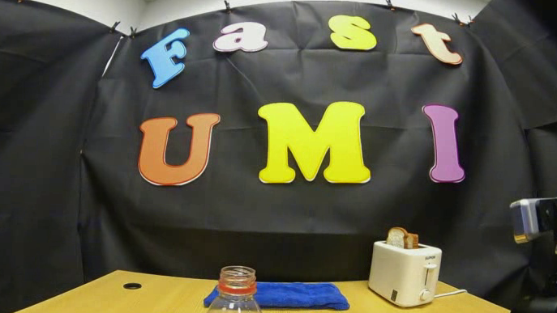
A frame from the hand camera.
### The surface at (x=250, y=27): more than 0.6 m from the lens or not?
Yes.

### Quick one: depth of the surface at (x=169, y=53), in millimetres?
That's 967 mm.

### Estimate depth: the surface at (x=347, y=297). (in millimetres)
Estimated at 530 mm.

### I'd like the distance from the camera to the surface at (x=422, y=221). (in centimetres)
About 70 cm from the camera.

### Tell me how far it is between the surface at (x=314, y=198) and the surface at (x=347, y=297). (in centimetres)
Estimated: 31 cm.

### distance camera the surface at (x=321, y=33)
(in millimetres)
About 912 mm.

